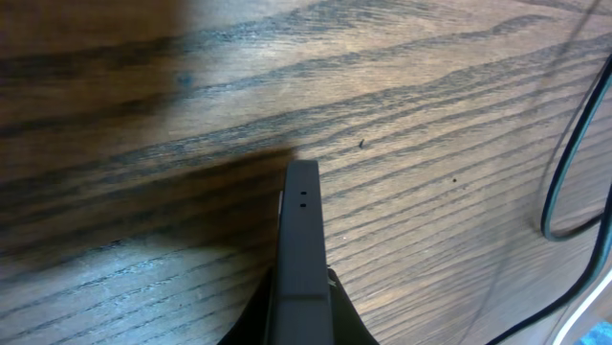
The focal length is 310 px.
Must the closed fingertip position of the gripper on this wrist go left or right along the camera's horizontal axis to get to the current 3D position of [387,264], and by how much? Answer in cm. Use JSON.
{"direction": "right", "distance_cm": 3.7}

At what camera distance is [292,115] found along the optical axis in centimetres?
8.2

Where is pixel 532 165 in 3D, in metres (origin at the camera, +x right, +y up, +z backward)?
(0.118, 0.004, -0.162)

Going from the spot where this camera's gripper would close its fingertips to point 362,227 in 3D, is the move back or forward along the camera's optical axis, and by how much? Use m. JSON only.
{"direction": "forward", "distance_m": 0.023}

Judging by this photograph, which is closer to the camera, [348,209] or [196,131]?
[196,131]

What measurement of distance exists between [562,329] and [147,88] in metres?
0.562

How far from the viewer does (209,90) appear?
0.226 ft

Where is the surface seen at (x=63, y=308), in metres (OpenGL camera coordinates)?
(-0.060, -0.033, -0.076)

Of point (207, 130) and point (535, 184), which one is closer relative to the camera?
point (207, 130)

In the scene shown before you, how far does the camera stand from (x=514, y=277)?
0.236 meters

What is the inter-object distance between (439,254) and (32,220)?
0.524 ft

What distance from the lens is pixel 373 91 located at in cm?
9.1

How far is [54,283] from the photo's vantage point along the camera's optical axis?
7.2 cm

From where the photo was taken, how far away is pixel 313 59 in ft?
0.253

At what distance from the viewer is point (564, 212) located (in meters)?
0.222

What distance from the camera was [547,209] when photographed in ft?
0.607

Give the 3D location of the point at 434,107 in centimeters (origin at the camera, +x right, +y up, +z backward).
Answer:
(4.4, 2.2, -10.6)

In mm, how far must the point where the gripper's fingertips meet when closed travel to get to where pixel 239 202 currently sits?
32

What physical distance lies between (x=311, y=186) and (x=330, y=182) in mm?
22

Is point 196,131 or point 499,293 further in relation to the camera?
point 499,293

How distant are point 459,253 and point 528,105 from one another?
0.270ft

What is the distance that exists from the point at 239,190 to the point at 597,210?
1.030ft

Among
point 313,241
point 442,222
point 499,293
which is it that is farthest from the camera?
point 499,293

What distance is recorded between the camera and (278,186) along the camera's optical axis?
90 mm

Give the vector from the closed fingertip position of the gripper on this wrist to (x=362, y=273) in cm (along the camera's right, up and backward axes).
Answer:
(2.5, -0.9, -3.7)

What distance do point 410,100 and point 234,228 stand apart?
0.067 m

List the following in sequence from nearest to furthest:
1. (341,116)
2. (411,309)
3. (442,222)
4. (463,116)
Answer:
(341,116) → (463,116) → (442,222) → (411,309)
